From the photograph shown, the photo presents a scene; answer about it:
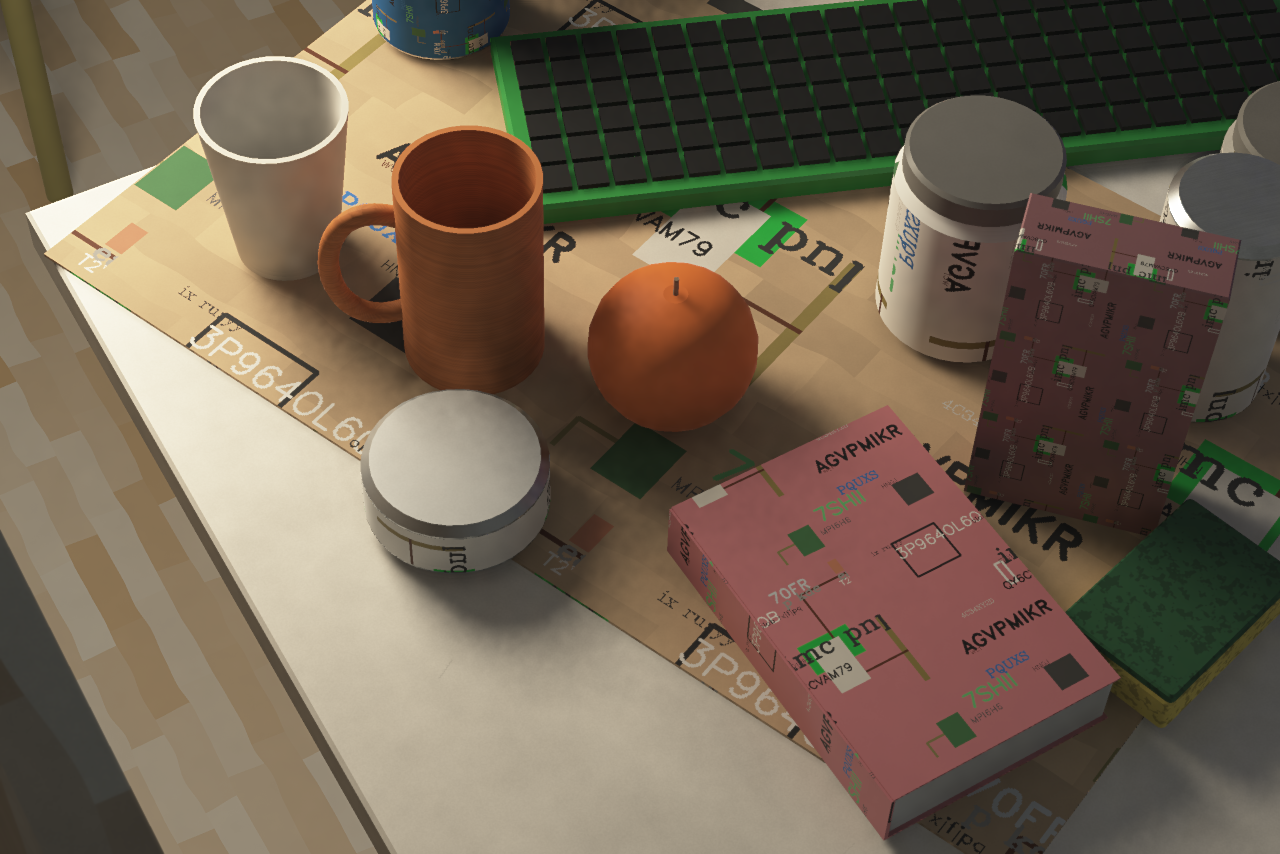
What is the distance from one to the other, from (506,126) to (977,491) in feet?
1.060

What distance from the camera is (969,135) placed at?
111.3cm

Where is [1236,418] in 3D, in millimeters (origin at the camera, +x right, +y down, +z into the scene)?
(284, -4, 1153)

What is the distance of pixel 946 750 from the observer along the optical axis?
99.6cm

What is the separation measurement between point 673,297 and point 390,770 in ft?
0.812

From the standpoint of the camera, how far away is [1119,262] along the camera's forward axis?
991 mm

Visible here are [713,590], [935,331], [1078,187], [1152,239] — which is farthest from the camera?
[1078,187]

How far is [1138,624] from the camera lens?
104.4 cm

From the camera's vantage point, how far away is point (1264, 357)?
1.123 metres

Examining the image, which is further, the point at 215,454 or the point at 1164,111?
the point at 1164,111

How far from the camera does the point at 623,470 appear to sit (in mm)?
1125

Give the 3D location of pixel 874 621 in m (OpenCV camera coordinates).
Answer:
(0.100, 0.083, 1.036)

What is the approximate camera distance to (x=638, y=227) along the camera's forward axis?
4.010 feet

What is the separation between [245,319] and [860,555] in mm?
331

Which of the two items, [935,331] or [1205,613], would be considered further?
[935,331]

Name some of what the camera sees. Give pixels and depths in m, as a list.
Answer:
- sponge (1179, 610): 1.050 m
- box (1099, 362): 1.029 m

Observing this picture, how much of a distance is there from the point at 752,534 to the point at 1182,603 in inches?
7.45

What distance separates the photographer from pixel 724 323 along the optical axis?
109.4 cm
